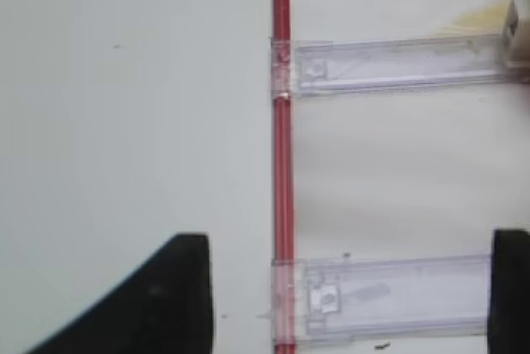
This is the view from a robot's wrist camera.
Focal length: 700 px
In the photo, does the red strip appear to the left of the hand?
yes
Let me know the depth of the red strip. Give it in metres. Tell me briefly.
The estimated depth of the red strip from the camera is 0.320m.
